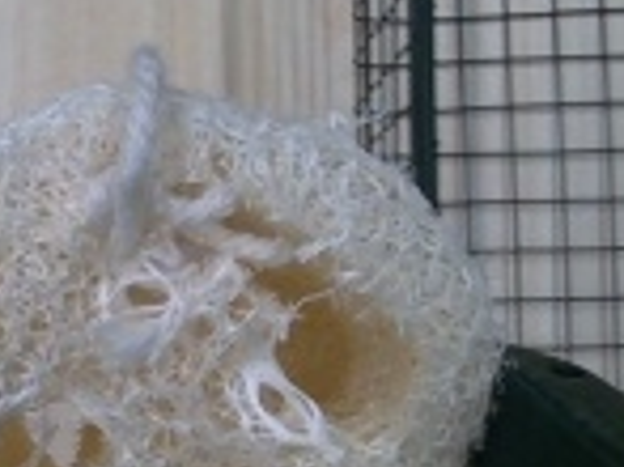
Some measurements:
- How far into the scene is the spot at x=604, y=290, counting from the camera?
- approximately 273 mm
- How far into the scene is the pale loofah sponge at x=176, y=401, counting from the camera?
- approximately 71 mm
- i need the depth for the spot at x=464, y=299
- approximately 79 mm
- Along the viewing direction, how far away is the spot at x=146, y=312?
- approximately 69 mm
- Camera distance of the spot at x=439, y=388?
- approximately 78 mm
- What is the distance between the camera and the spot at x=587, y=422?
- approximately 82 mm
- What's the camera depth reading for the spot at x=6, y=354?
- approximately 66 mm
